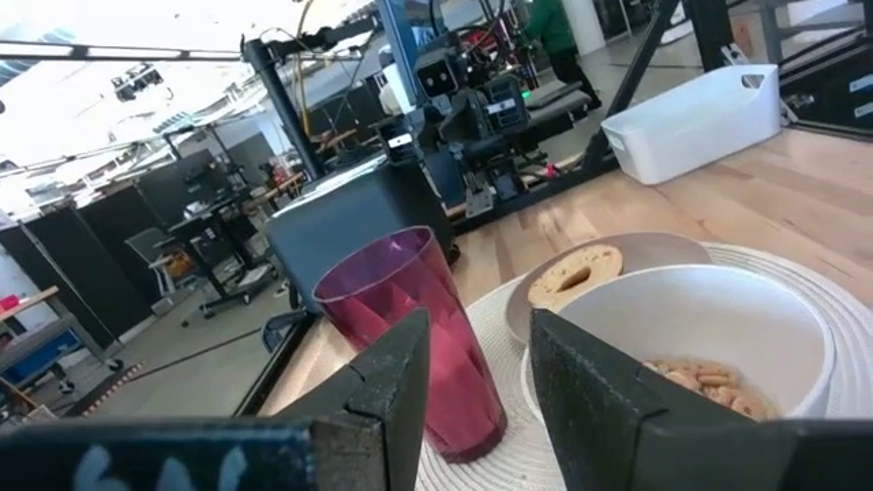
<question>After going 0.2 metres forward, am I still short of the pink tumbler? (Y/N)</question>
<answer>N.</answer>
<question>Is the arm lined up on the pink tumbler, give or take 0.026 metres? (Y/N)</question>
<answer>N.</answer>
